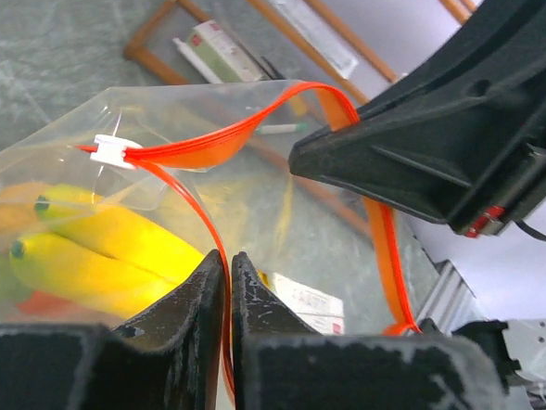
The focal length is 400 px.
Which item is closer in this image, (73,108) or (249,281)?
(249,281)

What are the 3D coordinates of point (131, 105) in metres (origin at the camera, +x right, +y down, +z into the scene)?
(-0.176, -0.123, 0.485)

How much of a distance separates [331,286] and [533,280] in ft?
1.420

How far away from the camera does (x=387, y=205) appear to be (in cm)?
19.5

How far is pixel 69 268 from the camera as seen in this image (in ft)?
0.916

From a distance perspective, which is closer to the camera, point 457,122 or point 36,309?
point 457,122

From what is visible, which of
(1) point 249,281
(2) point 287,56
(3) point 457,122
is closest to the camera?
(1) point 249,281

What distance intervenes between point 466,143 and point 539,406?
2.741 ft

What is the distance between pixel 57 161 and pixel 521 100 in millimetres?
389

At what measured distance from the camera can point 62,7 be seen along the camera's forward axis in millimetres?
486

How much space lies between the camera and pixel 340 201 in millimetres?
675

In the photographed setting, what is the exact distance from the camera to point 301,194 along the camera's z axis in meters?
0.624

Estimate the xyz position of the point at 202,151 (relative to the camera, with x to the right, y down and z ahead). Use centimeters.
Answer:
(-2.7, -2.0, 15.3)

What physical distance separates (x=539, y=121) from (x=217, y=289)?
0.142 m

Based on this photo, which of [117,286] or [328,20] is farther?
[328,20]

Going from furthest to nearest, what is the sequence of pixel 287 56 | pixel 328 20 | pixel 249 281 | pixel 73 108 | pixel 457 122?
pixel 287 56 > pixel 328 20 > pixel 73 108 > pixel 457 122 > pixel 249 281

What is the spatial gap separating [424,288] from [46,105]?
65.3 centimetres

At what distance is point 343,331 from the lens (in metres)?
0.494

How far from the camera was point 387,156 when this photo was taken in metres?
0.181

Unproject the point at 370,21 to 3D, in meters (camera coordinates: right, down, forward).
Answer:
(0.177, -0.336, 0.751)

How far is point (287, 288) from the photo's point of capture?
0.470 meters

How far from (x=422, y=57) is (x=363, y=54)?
176 millimetres

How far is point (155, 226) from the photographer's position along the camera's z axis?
30.0cm
